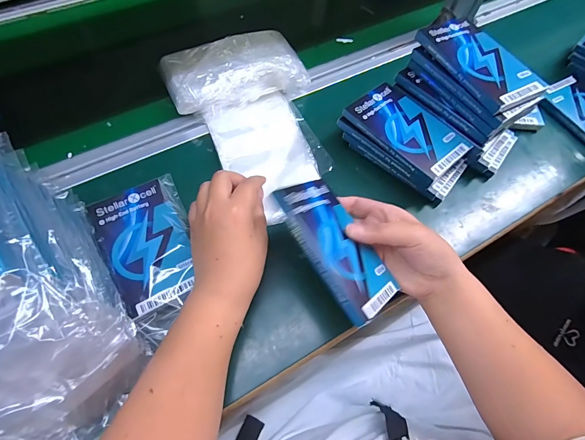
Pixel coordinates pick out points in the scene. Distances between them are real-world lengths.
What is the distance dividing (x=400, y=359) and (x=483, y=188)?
0.256 metres

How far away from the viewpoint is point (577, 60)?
515 millimetres

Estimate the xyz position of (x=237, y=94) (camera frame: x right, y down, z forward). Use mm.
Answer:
(-71, -161, 425)

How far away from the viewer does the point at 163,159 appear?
1.344 ft

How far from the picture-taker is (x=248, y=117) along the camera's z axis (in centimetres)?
43.2

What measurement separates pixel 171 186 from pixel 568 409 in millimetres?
427

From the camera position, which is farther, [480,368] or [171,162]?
[171,162]

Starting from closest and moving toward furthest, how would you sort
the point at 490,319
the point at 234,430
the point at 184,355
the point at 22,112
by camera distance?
the point at 184,355, the point at 490,319, the point at 234,430, the point at 22,112

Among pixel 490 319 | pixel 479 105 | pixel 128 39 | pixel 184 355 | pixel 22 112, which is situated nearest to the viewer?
pixel 184 355

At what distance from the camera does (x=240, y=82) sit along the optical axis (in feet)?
1.376

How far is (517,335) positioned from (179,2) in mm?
913

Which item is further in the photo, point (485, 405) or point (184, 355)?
point (485, 405)

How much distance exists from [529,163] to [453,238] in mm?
172

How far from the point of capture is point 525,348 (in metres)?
0.294

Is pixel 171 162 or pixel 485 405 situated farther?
pixel 171 162

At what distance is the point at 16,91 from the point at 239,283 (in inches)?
23.65

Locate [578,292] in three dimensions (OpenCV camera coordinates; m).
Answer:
(0.447, 0.113, 0.516)

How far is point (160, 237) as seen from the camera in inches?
13.29

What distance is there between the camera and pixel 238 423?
1.310 ft

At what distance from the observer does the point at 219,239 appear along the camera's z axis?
0.281m

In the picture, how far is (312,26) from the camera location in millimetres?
872

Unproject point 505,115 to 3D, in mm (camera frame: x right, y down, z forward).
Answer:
(225, -111, 349)

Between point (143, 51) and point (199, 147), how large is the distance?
572 mm
